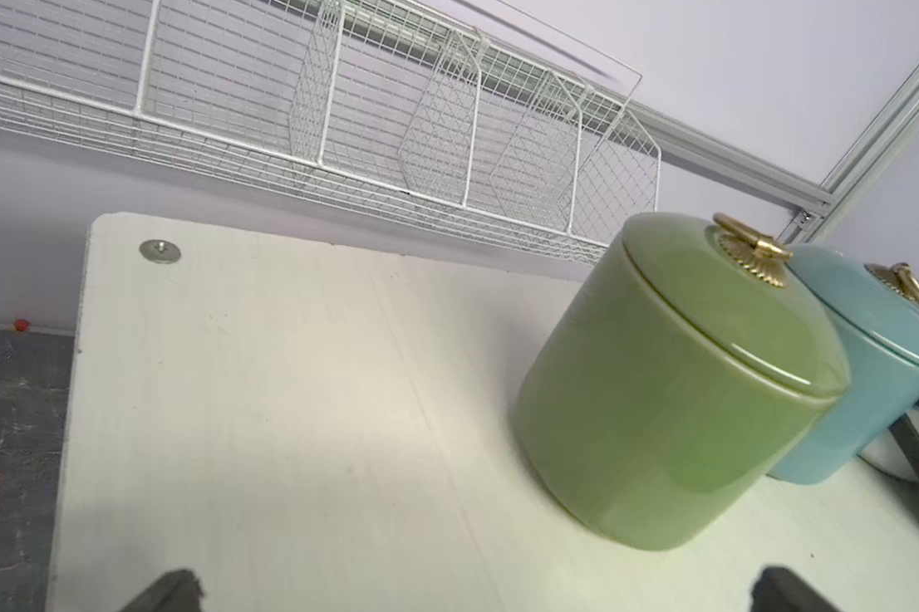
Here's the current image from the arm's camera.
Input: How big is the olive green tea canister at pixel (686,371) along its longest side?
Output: It measures roughly 0.100m.
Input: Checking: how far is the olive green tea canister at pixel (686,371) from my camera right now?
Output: I'd estimate 0.149m.
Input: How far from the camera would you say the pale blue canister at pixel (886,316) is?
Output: 0.214m or so.
